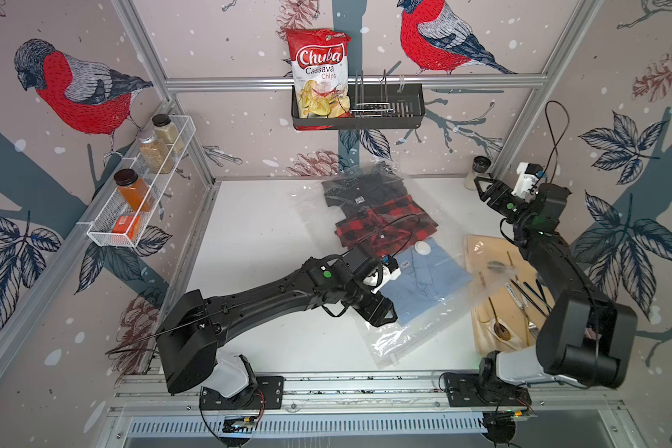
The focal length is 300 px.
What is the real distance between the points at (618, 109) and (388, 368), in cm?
86.0
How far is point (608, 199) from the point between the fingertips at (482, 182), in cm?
29.6
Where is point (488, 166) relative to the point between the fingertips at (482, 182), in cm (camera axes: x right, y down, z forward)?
15.4, -8.0, 26.9
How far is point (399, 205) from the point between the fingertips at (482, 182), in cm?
32.1
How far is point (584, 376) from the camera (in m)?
0.439
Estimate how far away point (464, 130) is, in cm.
115.6
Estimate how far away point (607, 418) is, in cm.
71.7
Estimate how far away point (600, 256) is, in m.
0.793
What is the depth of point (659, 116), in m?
0.635
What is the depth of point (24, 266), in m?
0.549
